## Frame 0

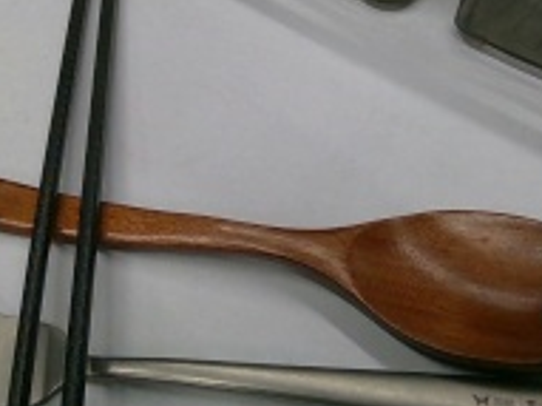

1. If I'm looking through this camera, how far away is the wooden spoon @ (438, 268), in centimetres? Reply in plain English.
The estimated depth of the wooden spoon @ (438, 268) from the camera is 15.6 cm.
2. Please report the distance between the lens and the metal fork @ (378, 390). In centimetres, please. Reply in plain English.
The distance between the lens and the metal fork @ (378, 390) is 14.4 cm.
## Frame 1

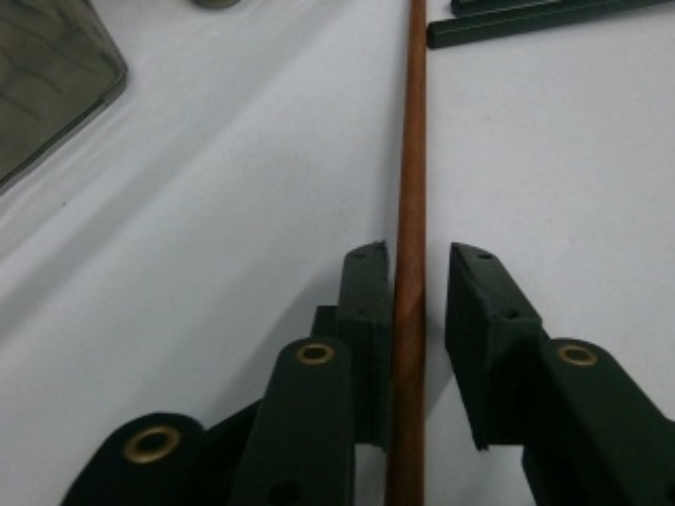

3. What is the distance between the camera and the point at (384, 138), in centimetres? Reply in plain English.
In camera coordinates, the point at (384, 138) has a depth of 13.3 cm.
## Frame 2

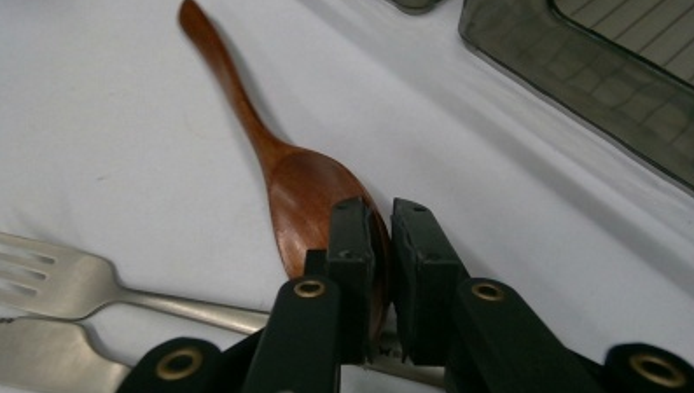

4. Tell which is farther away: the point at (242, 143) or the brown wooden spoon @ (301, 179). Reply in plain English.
For the point at (242, 143) versus the brown wooden spoon @ (301, 179), the deeper object is the point at (242, 143).
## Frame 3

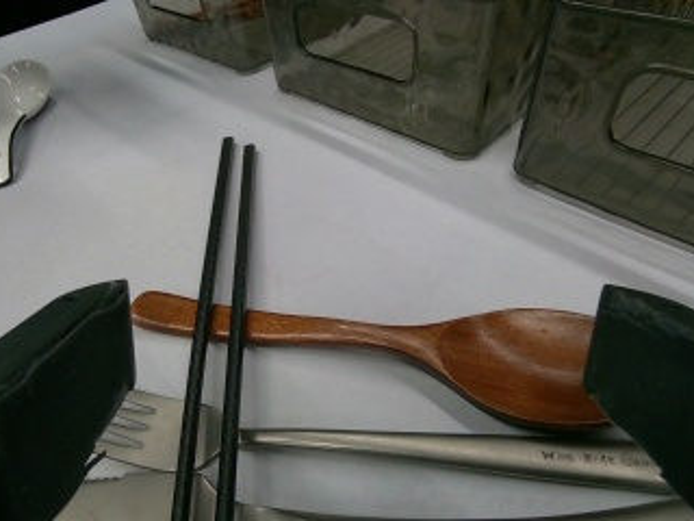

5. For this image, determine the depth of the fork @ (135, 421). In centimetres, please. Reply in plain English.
From the viewpoint of this photo, the fork @ (135, 421) is 15.0 cm away.
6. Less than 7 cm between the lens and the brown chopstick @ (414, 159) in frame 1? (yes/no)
No
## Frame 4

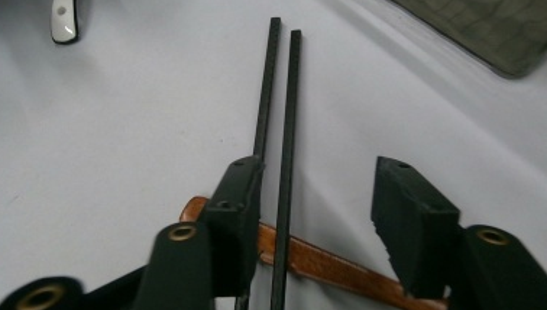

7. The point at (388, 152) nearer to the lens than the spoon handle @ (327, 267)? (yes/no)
No
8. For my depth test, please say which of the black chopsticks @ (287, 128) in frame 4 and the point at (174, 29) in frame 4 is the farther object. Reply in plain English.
Between the black chopsticks @ (287, 128) in frame 4 and the point at (174, 29) in frame 4, the greater distance from the camera belongs to the point at (174, 29) in frame 4.
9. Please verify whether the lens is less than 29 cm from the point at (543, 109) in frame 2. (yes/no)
Yes
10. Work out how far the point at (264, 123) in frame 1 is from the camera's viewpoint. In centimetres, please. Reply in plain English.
The estimated depth of the point at (264, 123) in frame 1 from the camera is 13.5 cm.
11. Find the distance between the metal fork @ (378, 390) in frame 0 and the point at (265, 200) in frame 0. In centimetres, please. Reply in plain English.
The vector from the metal fork @ (378, 390) in frame 0 to the point at (265, 200) in frame 0 has a length of 6.2 cm.
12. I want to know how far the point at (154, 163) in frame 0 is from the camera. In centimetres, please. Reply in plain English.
Looking through the camera, the point at (154, 163) in frame 0 is about 19.2 cm away.
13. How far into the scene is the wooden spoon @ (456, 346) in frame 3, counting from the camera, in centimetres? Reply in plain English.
The camera sees the wooden spoon @ (456, 346) in frame 3 at a depth of 15.4 cm.
